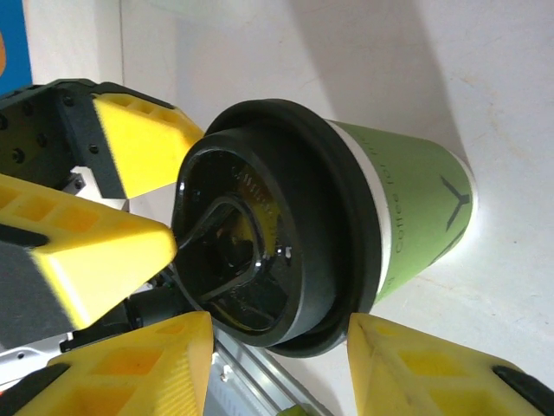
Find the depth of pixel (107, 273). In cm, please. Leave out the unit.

10.5

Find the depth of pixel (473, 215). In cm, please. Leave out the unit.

16.6

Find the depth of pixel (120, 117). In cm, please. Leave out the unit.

16.6

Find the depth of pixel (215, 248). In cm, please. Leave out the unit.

12.9

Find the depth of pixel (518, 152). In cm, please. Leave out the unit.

15.1

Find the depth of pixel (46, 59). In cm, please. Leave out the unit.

57.0

